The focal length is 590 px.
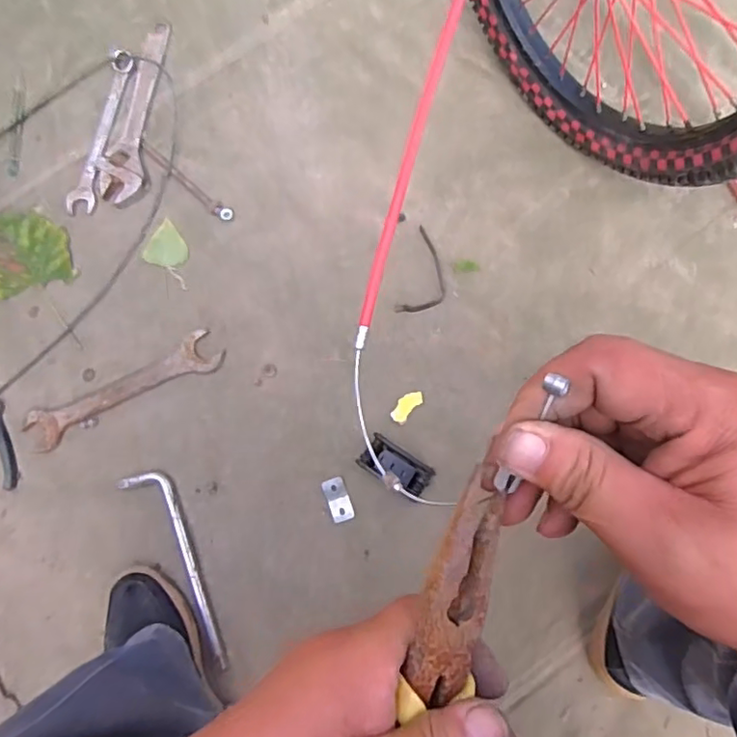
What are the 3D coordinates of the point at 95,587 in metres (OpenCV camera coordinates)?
(-0.331, 0.267, 0.722)

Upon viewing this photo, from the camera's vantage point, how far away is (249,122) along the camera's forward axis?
814 mm

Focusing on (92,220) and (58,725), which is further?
(92,220)

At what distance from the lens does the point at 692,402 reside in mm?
181

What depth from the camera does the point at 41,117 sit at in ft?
2.679

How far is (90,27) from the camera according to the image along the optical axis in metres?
0.839

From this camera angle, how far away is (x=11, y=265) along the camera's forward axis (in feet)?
2.599

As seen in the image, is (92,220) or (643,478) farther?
(92,220)

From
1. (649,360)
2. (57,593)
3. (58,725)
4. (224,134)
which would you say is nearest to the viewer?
(649,360)

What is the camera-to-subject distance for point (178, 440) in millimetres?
747

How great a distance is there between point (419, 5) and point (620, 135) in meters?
0.353

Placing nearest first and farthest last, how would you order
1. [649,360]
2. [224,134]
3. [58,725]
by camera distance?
1. [649,360]
2. [58,725]
3. [224,134]

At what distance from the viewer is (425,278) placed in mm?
751

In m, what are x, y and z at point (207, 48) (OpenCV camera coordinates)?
(-0.223, -0.444, 0.826)

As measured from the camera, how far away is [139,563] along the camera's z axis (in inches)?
28.44

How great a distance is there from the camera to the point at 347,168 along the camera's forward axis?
0.784 meters

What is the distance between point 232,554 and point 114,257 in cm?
41.7

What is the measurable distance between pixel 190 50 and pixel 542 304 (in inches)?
23.44

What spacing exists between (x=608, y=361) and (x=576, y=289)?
1.962 ft

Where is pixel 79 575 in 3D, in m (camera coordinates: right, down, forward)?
(-0.355, 0.254, 0.730)

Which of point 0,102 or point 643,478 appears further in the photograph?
point 0,102

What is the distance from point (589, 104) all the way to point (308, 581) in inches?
25.74

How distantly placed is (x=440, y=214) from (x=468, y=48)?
23.1 cm
